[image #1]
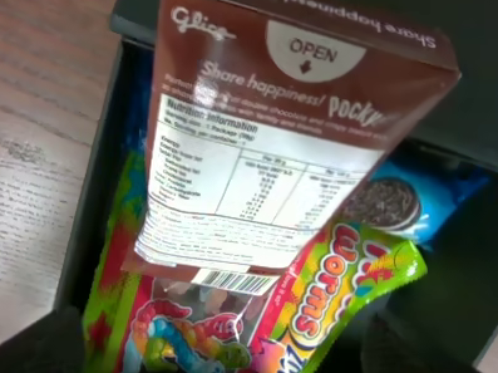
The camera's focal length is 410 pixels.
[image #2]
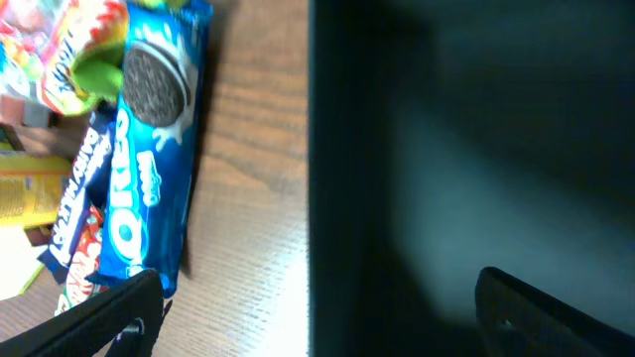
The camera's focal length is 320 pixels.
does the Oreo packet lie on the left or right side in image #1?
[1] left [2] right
[2]
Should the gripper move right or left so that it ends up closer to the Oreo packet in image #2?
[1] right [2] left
[2]
